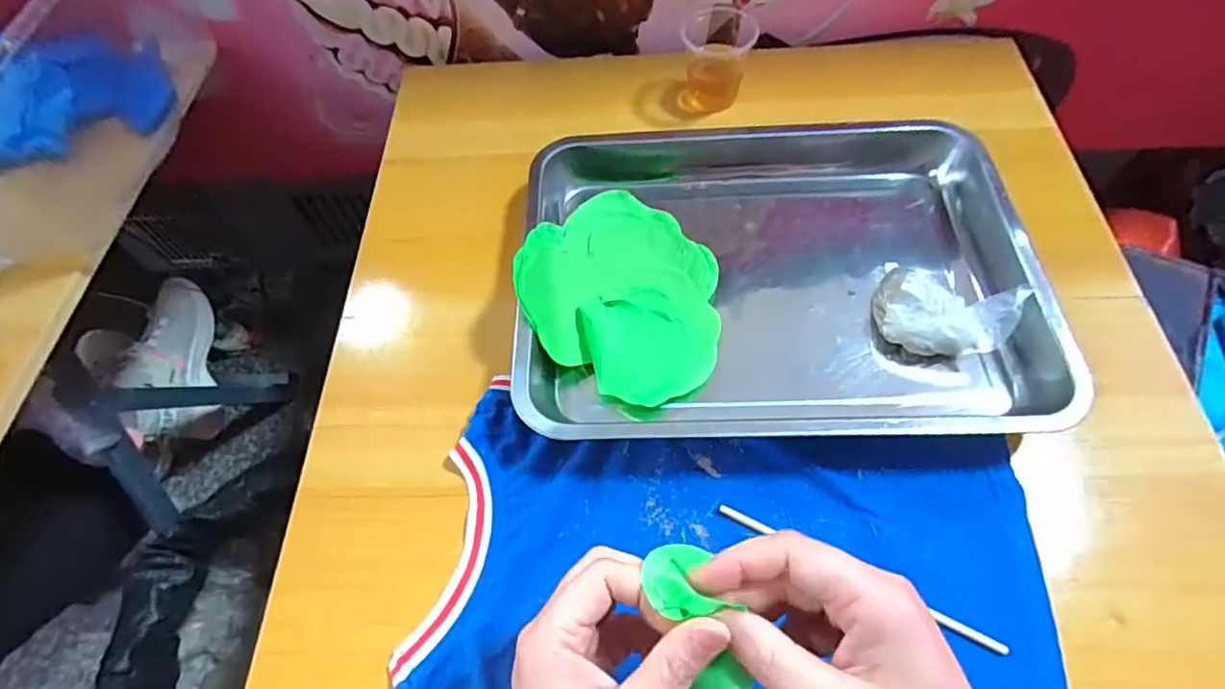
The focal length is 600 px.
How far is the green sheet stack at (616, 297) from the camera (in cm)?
42.8
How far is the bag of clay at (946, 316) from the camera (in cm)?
41.4
